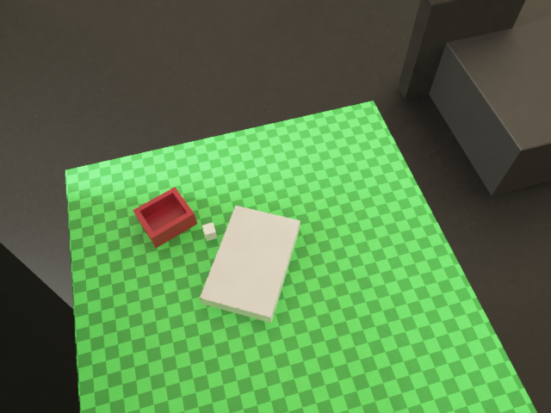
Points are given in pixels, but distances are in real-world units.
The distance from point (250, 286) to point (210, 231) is 12.2 cm.
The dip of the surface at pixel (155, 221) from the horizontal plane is 0°.
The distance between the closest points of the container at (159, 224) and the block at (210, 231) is 2.0 cm.
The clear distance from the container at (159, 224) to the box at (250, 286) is 5.9 cm.
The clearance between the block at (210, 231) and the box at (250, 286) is 1.6 cm.
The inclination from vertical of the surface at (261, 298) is 90°.
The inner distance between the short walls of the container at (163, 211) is 6.4 cm.
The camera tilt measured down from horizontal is 58°.
